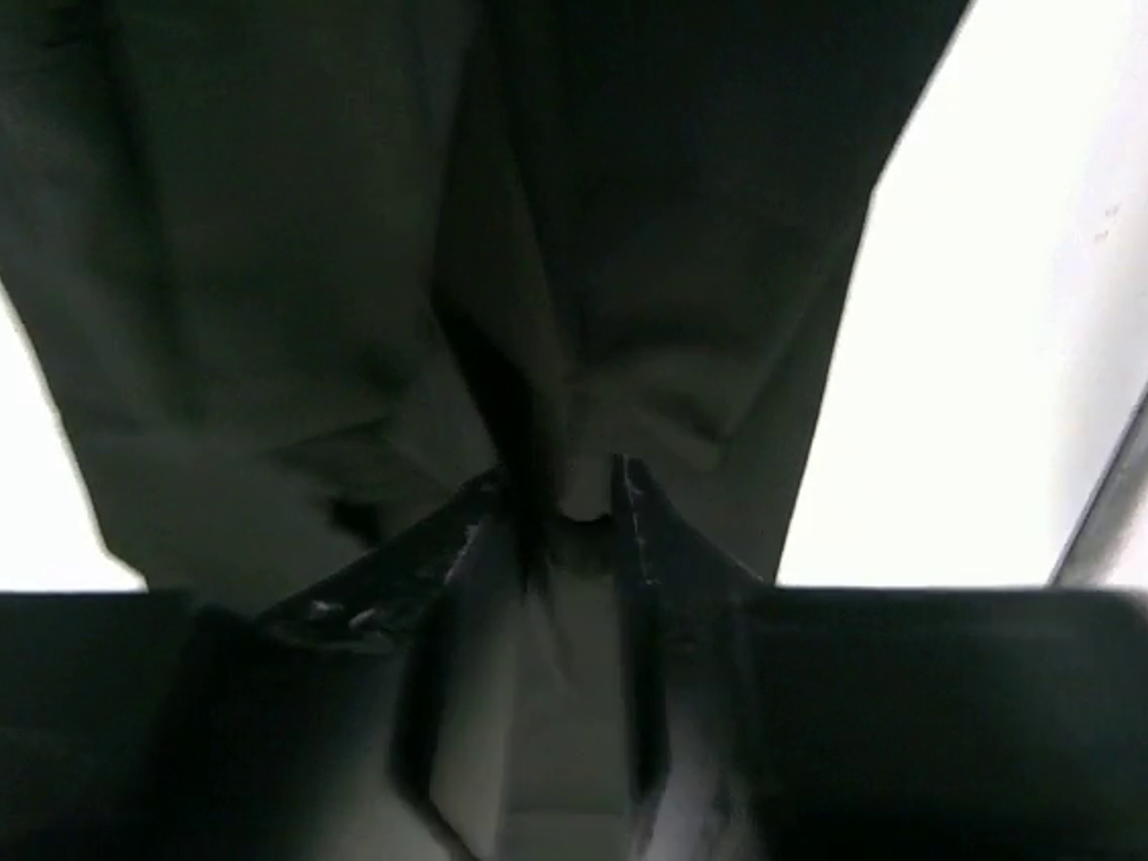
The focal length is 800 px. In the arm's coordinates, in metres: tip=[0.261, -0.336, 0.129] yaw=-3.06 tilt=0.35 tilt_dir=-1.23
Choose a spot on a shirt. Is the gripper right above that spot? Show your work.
Shirt: pixel (255, 190)
Going straight down, the gripper lands at: (615, 259)
Offset right in the picture ≈ -0.097 m
Offset up in the picture ≈ 0.024 m
Picture right, in the arm's axes = (cos(yaw), sin(yaw)) = (cos(-3.06), sin(-3.06)) = (-0.997, -0.082)
Picture up, in the arm's axes = (-sin(yaw), cos(yaw)) = (0.082, -0.997)
Move = offset right × picture right + offset up × picture up = -0.097 × (-0.997, -0.082) + 0.024 × (0.082, -0.997) = (0.099, -0.016) m
New position = tip + move = (0.261, -0.336) + (0.099, -0.016) = (0.360, -0.352) m
Distance to move = √(0.099² + (-0.016)²) = 0.100 m
Lined up (within 0.02 m)? 0.100 ≥ 0.02, so no
